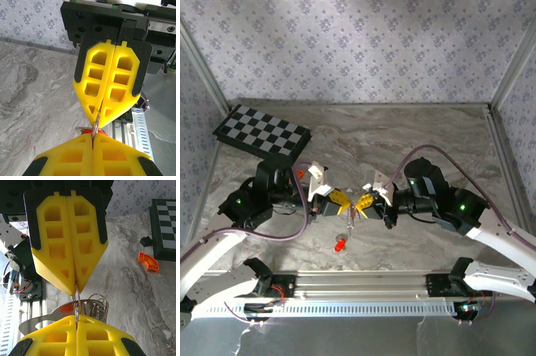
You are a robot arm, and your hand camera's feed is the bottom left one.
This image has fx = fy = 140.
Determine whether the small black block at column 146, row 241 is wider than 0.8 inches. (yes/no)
Yes.

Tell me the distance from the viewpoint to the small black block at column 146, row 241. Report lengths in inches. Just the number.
20.9

